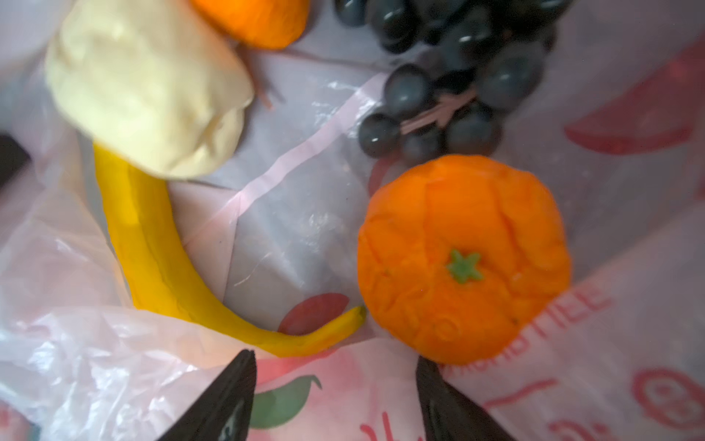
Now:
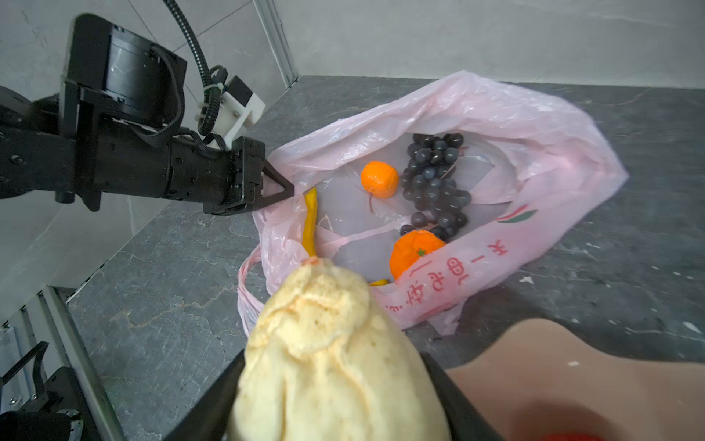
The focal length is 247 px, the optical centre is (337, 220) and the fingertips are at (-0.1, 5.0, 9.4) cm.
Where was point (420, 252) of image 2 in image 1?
[457, 261]
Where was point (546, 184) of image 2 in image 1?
out of view
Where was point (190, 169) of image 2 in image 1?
out of view
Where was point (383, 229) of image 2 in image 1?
[316, 143]
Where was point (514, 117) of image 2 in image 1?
out of view
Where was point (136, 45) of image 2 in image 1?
out of view
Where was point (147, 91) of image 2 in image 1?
out of view
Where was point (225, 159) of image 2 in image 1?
out of view
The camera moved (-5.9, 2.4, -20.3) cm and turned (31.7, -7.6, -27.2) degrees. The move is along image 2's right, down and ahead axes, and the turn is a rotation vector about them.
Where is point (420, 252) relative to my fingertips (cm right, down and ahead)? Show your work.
Match in image 1: (457, 261)
Lens distortion: small
Corrected for the turn = (457, 261) rotated by (-31.7, 7.6, 27.2) degrees = (470, 545)
Shift in y = 545 - 252 = 293 px
Pixels from centre = 545 - 220 = 325 px
Depth = (focal length * move down - pixels from centre * move ahead) / shift = (247 * 2.4 - 325 * (-20.3)) / 293 = (592.8 - (-6597.5)) / 293 = 7190.3 / 293 = 24.5 cm
Right of the camera: about 8.3 cm
Down from the camera: about 3.0 cm
From the fingertips = (right, down, depth) - fingertips = (8.3, 3.0, 24.5) - (-0.1, 5.0, 9.4) = (8.4, -2.0, 15.1) cm
If I closed now, would that point be between the fingertips? no
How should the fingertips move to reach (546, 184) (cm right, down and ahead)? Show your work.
Match in image 1: out of view, so can't triangulate
Depth: about 23.1 cm
Right of the camera: about 19.7 cm
Down from the camera: about -3.2 cm
From the fingertips = (right, down, depth) - fingertips = (19.7, -3.2, 23.1) - (-0.1, 5.0, 9.4) = (19.8, -8.2, 13.7) cm
If I closed now, would that point be between the fingertips? no
